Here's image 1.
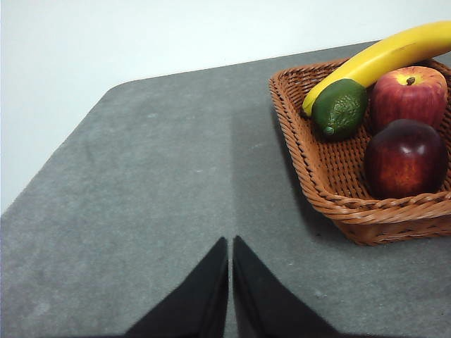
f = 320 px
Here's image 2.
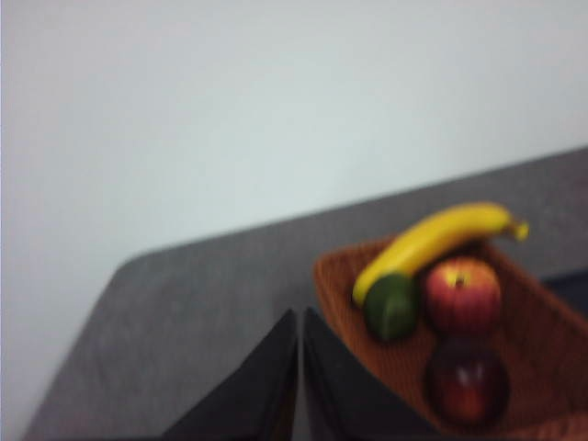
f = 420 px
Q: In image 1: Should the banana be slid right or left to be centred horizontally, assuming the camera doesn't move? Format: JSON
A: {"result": "left"}
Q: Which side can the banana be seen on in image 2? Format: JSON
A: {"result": "right"}
